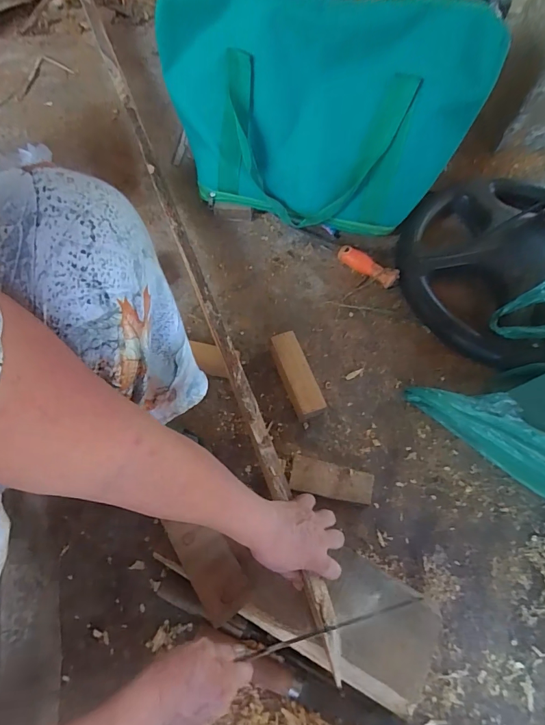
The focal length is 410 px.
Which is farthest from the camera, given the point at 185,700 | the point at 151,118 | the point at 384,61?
the point at 151,118

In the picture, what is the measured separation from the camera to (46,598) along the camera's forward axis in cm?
46.3

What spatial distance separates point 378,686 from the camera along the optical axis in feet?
1.47

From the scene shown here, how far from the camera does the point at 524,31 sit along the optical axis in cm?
81.0

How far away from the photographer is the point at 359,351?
684 mm

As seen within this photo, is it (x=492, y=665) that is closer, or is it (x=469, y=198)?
(x=492, y=665)

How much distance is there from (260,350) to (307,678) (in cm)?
45.3

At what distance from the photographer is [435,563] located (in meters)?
0.55

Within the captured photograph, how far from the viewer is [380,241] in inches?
31.41

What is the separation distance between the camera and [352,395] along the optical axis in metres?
0.65

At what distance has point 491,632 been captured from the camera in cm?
51.3

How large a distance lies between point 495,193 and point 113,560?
929 mm

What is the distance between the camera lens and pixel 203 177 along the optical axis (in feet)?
2.53

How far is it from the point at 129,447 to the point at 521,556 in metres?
0.57

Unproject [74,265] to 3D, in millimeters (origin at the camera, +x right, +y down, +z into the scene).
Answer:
(-109, -51, 219)

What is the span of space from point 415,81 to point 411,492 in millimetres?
605

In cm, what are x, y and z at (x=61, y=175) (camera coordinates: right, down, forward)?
(-12.0, -10.3, 22.9)

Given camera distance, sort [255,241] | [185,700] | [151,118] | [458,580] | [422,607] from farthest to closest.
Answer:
1. [151,118]
2. [255,241]
3. [458,580]
4. [422,607]
5. [185,700]

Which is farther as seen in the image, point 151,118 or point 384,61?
point 151,118

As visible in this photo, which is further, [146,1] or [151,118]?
[146,1]

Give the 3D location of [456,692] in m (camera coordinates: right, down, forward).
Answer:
(0.220, 0.404, 0.481)

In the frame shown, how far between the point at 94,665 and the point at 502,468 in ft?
1.97

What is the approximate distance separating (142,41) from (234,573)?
122.9 cm
